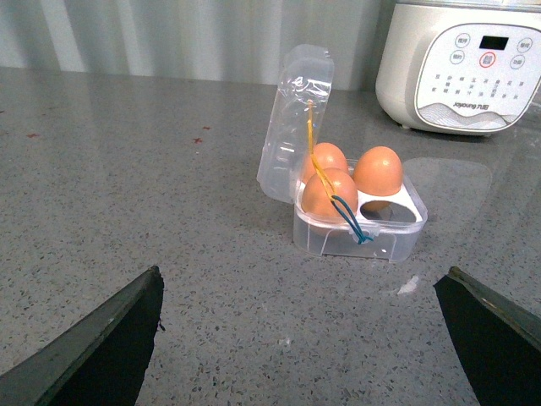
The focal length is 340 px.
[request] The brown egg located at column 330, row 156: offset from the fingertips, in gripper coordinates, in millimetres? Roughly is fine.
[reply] right 40, then down 31, then forward 180
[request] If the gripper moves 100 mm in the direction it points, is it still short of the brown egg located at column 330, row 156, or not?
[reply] Yes.
